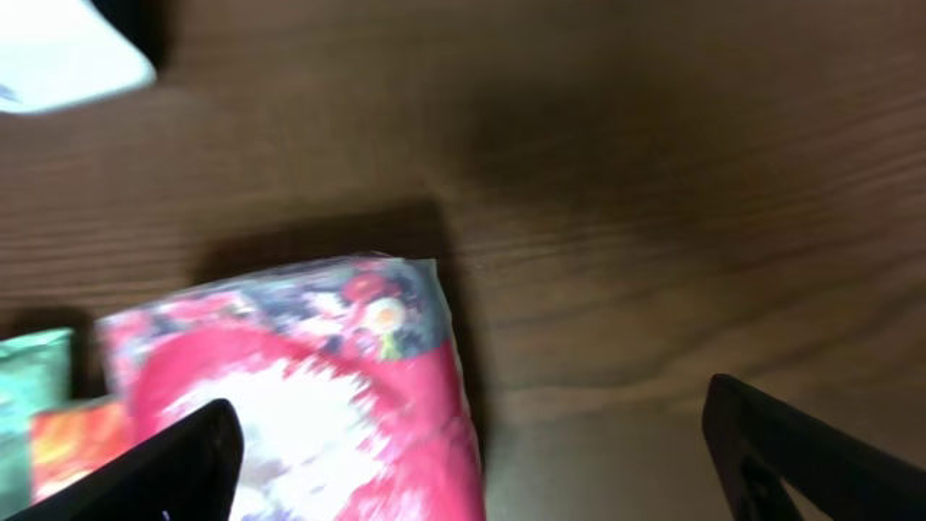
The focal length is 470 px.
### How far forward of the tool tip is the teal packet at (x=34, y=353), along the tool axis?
104 mm

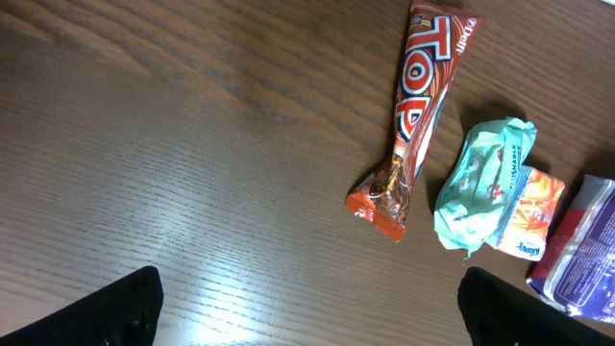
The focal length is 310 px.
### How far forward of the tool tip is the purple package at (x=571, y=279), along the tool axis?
131 mm

